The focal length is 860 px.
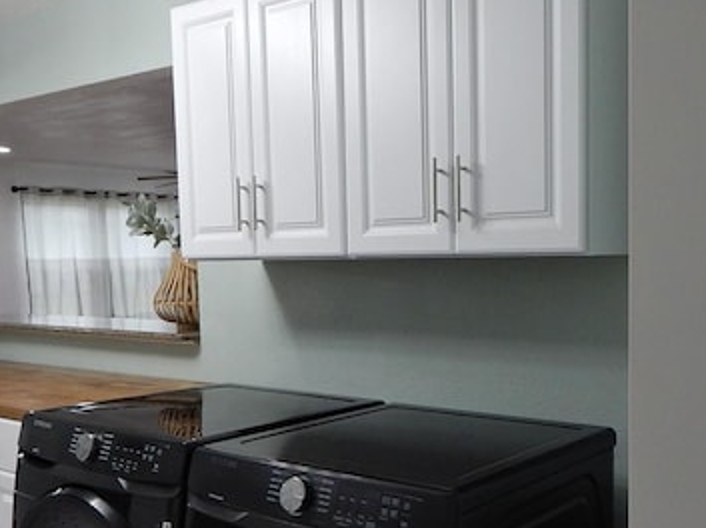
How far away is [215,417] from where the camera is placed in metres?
2.20

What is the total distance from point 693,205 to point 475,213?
699mm

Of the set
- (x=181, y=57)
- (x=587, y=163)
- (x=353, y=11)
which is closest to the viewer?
(x=587, y=163)

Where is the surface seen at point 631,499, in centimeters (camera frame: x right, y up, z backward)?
(42, -35, -123)

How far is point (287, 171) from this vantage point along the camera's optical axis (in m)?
2.20

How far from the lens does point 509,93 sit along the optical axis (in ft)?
5.80

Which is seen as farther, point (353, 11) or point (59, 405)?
point (59, 405)

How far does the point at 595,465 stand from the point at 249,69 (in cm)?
130

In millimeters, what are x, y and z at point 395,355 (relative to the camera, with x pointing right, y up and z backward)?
(120, -256, -2411)

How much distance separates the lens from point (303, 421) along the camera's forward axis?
7.00ft

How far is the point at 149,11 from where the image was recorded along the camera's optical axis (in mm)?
3096

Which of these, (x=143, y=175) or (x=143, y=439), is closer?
(x=143, y=439)

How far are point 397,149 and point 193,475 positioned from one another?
32.8 inches

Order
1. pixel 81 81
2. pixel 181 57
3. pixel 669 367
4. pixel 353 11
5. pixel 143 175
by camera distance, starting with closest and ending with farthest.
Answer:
pixel 669 367
pixel 353 11
pixel 181 57
pixel 81 81
pixel 143 175

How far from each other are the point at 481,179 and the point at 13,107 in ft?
8.71

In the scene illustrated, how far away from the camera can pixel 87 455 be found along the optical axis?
2.04 m

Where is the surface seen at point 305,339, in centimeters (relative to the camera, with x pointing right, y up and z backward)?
(-14, -23, -266)

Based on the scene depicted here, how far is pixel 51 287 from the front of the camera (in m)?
8.11

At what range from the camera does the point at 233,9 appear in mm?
2291

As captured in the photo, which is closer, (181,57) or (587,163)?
(587,163)

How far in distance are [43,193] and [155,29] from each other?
17.5ft

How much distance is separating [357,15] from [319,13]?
0.12 meters

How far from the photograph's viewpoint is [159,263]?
8.63 m
